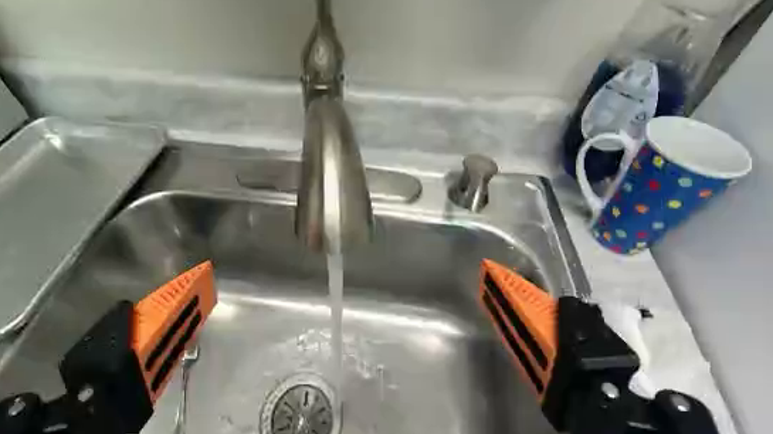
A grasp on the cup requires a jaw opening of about 9.7 cm.
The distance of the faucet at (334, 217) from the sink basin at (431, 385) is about 41.4 cm.
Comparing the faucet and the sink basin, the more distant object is the sink basin.
